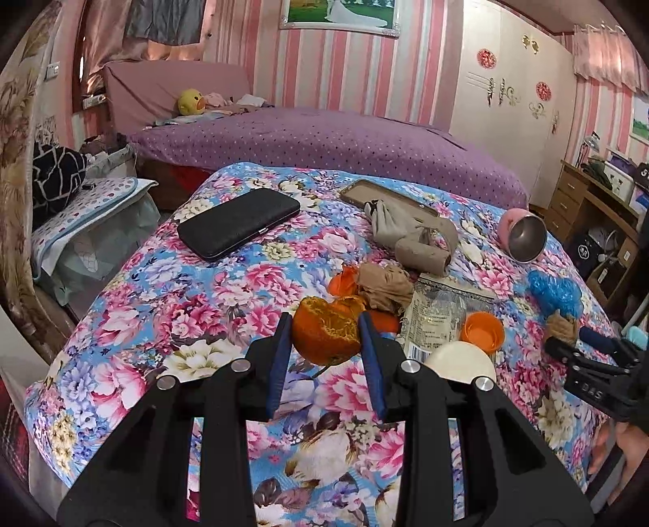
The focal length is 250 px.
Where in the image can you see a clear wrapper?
[436,320]

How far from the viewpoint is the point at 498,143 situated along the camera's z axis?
185.2cm

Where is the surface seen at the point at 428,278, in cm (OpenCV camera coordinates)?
(10.4, 2.1, 23.5)

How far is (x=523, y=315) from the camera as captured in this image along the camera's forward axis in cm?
21.2

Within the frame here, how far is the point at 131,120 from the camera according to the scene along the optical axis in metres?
1.00

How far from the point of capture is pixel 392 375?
0.244ft

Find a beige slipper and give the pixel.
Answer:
(414,239)

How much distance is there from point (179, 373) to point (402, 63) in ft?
10.12

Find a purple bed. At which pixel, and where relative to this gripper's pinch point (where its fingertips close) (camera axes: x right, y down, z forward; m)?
(325,138), offset (0.003, -0.516, 0.801)

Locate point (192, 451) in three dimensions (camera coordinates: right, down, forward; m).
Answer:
(-0.076, 0.112, 0.097)

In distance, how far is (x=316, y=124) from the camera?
1209 millimetres

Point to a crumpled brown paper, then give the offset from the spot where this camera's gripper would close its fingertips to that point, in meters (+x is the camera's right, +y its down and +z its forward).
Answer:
[385, 286], offset (0.048, -0.013, 0.059)

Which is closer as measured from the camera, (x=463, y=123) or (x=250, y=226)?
(x=250, y=226)

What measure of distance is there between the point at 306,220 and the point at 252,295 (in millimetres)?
142

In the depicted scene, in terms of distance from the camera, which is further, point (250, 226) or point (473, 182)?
point (473, 182)

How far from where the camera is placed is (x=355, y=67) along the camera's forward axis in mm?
2165

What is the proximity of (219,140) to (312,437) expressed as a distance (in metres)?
1.14

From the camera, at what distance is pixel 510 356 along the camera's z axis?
0.567ft

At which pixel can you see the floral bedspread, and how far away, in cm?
[162, 308], 18.0 cm

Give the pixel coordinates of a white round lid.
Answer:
(460, 361)

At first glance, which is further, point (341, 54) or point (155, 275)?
point (341, 54)

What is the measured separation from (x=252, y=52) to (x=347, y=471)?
3.36m

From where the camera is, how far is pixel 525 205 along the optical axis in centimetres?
86.5
